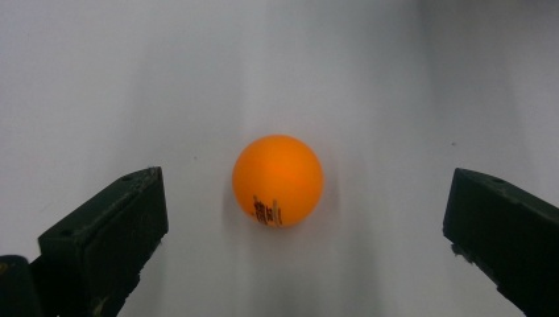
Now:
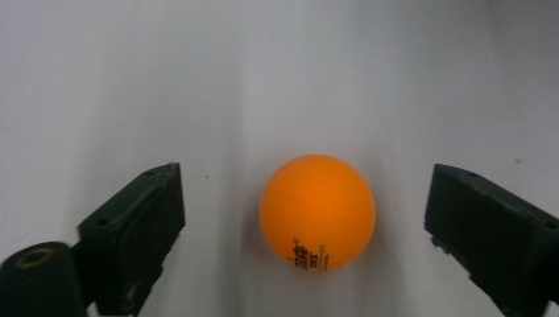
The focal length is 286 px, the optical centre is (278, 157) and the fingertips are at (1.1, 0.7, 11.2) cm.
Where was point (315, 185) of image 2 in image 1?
[270, 154]
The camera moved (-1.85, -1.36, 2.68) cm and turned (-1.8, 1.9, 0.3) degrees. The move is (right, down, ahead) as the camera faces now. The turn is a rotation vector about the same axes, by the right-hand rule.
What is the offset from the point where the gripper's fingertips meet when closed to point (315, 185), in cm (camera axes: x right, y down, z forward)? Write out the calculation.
In image 1: (270, 154)
Lens distortion: small
Corrected for the turn = (270, 154) rotated by (1.8, -1.9, -0.3) degrees = (260, 145)
Shift in x = 260 - 315 = -55 px
Pixels from centre = 260 - 278 = -18 px
Depth = (focal length * move right - pixels from centre * move ahead) / shift = (286 * (-1.85) - (-18) * 2.68) / (-55) = (-529.1 - (-48.24)) / (-55) = -480.86 / (-55) = 8.7 cm
Right of the camera = (x - centre x) * depth / focal length = (315 - 278) * 8.7 / 286 = 1.1 cm
Down from the camera = (y - centre y) * depth / focal length = (185 - 157) * 8.7 / 286 = 0.9 cm
Offset = (right, down, depth) - fingertips = (1.1, 0.9, 8.7) - (1.1, 0.7, 11.2) = (0.0, 0.2, -2.5) cm
Between the fingers? yes
